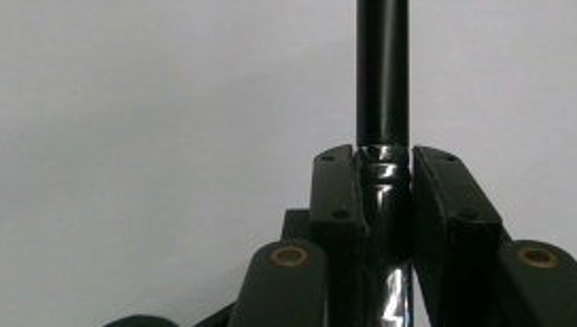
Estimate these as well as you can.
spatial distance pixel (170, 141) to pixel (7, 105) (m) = 0.052
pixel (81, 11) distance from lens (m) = 0.173
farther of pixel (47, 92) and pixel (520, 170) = pixel (520, 170)
